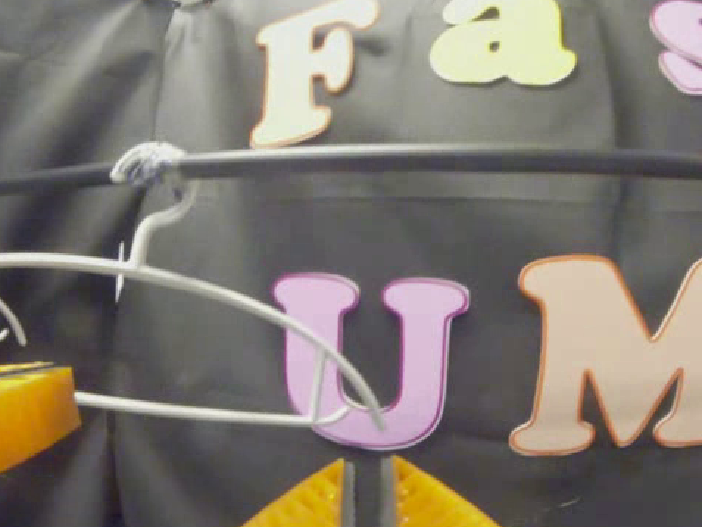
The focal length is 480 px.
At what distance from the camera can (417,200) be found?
2.185ft

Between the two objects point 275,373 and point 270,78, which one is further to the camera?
point 270,78

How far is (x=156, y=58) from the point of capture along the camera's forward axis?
101.9cm

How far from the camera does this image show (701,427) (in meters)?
0.444

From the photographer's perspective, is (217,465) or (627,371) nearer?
(627,371)

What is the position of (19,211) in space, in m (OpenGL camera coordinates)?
(-0.550, 0.099, -0.637)

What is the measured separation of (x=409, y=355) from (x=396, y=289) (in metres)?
0.104

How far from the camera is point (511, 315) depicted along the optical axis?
570 millimetres

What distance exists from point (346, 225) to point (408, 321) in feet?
0.635

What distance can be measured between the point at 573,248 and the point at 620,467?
334 millimetres

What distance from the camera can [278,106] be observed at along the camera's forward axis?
2.825ft

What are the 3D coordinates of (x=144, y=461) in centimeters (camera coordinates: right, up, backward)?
(-37.8, -40.8, -73.0)

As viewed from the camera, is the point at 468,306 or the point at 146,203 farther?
the point at 146,203

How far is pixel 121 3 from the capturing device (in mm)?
932

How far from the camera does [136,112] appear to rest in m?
0.930

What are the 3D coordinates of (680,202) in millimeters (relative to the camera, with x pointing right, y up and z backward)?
(446, 95, -520)

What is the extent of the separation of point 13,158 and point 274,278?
54.5 centimetres

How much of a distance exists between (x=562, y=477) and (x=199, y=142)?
93.7 centimetres

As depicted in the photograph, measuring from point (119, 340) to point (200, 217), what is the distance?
30.4 centimetres

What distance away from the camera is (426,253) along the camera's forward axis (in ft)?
2.100

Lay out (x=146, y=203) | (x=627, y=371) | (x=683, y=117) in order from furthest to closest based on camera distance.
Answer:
(x=146, y=203), (x=683, y=117), (x=627, y=371)

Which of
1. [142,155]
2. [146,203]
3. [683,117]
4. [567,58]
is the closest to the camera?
[142,155]

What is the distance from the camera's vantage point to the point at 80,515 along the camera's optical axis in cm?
65.2
